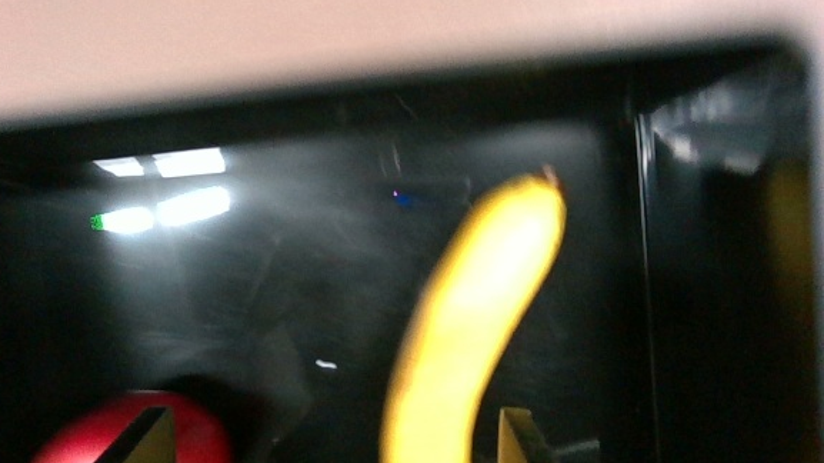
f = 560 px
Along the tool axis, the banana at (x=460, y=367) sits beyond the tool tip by 58 millimeters.
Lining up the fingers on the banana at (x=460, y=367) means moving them 46 millimeters right and 2 millimeters up.
